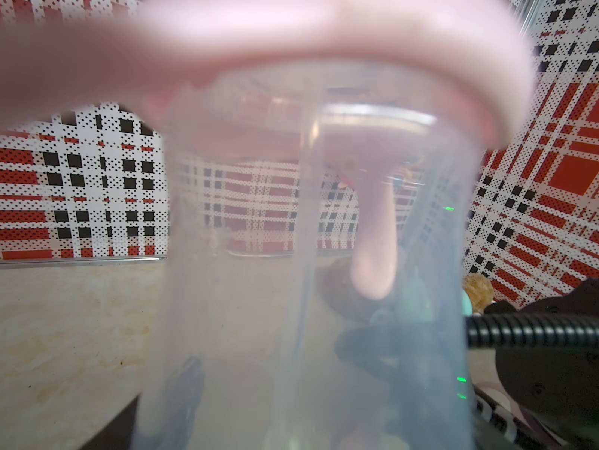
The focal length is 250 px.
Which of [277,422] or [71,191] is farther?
[71,191]

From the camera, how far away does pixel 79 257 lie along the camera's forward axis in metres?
0.501

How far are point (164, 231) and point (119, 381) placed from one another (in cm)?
31.2

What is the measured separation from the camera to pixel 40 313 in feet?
1.180

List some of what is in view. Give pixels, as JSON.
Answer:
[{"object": "bottle", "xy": [303, 273]}]

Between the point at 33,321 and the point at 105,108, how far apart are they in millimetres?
318

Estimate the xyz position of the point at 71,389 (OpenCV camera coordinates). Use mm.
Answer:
(-261, 176, 287)

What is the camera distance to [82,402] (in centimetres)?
27.8

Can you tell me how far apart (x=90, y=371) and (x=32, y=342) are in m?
0.092

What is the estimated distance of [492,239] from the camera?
728 millimetres

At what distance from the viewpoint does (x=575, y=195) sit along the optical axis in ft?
1.919

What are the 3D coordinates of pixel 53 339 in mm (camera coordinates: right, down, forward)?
(-326, 142, 331)

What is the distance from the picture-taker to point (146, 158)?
477mm

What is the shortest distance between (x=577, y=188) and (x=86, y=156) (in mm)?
1020

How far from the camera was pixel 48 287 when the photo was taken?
401mm

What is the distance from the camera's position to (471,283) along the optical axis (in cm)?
48.6

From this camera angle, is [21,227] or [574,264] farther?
[574,264]
